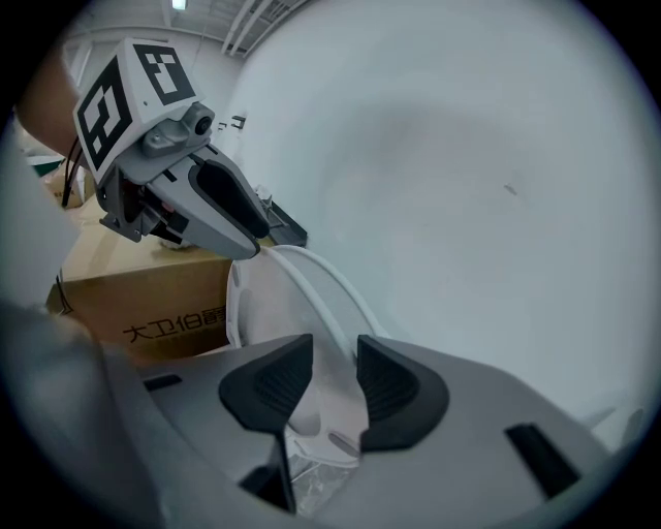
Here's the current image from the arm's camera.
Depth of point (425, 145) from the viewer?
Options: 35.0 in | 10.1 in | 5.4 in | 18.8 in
10.1 in
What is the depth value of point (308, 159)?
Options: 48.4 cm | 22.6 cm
48.4 cm
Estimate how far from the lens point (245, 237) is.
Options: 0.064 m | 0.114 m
0.114 m
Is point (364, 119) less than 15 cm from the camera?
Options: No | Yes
No
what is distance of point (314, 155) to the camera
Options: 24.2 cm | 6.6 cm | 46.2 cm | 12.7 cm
46.2 cm
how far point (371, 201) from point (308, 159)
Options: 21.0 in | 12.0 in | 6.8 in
12.0 in
